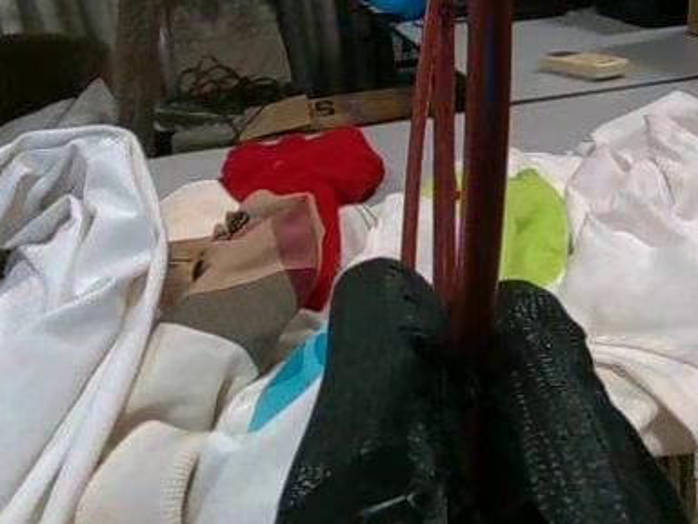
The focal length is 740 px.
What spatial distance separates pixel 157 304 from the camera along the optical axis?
0.250 m

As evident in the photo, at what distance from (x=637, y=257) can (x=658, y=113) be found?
157mm

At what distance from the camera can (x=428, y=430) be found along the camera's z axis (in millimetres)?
64

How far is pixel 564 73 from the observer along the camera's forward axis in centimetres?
84.0

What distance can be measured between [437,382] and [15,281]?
26.1 cm

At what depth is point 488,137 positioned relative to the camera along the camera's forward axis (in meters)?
0.069

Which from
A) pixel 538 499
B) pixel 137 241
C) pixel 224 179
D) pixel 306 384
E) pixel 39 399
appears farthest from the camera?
pixel 224 179

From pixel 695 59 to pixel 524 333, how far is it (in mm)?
874

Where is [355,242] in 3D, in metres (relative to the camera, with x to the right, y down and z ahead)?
(0.004, -0.011, 0.418)

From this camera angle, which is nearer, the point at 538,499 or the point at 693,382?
the point at 538,499

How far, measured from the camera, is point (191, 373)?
0.233 metres

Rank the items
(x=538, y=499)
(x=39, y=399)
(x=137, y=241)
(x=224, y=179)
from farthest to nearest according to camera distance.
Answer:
(x=224, y=179) > (x=137, y=241) > (x=39, y=399) > (x=538, y=499)

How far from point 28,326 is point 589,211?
262 mm

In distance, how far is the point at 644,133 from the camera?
0.425m

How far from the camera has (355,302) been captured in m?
0.083

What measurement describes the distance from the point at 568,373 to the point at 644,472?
0.039 ft

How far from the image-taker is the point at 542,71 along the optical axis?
862mm

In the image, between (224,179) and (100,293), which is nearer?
(100,293)

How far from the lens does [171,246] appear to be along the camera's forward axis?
0.922 ft

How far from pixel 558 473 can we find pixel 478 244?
0.079 ft

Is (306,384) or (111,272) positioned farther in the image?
(111,272)

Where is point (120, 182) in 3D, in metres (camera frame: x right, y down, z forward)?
(-0.092, -0.032, 0.303)

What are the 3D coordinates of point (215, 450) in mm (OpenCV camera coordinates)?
(-33, 47, 188)
